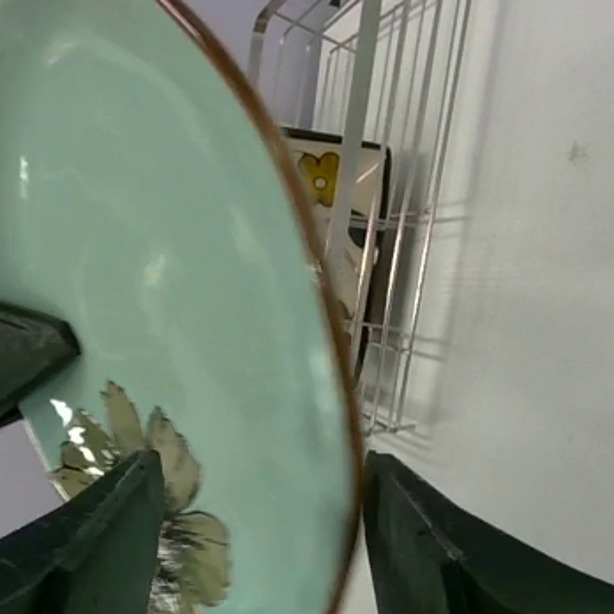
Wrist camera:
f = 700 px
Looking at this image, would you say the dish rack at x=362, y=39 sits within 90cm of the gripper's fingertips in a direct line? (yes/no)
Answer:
Yes
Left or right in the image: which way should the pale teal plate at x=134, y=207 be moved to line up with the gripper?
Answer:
right
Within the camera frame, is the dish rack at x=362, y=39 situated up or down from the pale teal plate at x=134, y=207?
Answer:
up
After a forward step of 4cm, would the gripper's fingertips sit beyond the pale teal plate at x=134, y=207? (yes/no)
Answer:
No
